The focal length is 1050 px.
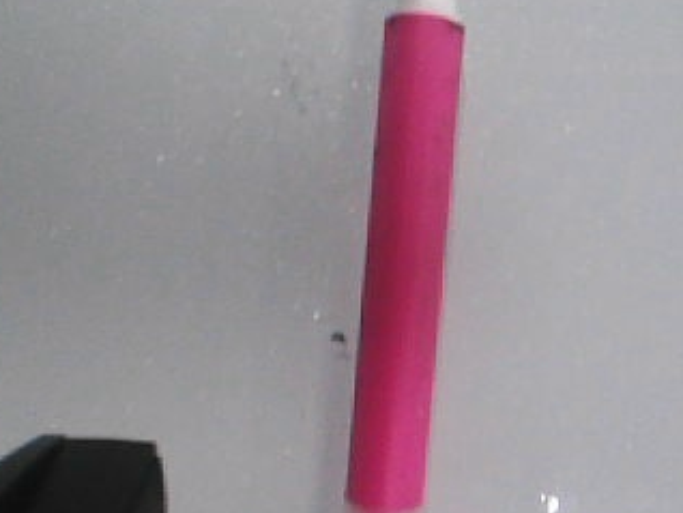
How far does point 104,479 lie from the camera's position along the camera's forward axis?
0.105m

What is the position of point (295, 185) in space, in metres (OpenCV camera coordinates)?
(-0.009, -0.015, 0.221)

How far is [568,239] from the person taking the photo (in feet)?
0.709

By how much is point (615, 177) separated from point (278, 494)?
9.7 cm

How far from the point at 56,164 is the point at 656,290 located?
127 mm

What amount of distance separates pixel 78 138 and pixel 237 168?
0.033 metres

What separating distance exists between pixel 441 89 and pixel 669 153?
0.165 ft

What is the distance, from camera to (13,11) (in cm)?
22.9

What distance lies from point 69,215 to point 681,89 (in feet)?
0.426

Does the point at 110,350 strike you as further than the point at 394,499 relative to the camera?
Yes

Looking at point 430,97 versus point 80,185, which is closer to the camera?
point 430,97

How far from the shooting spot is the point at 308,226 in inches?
8.69

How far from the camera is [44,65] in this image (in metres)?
0.228

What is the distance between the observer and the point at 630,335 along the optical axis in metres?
0.214

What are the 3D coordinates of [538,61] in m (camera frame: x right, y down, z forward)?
(0.041, -0.041, 0.217)

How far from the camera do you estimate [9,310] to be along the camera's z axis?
228 millimetres

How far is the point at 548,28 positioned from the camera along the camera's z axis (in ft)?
0.713

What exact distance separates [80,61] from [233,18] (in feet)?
0.108

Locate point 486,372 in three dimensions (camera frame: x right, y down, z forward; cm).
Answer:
(3.0, 2.4, 21.7)

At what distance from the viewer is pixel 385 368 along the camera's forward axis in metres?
0.205
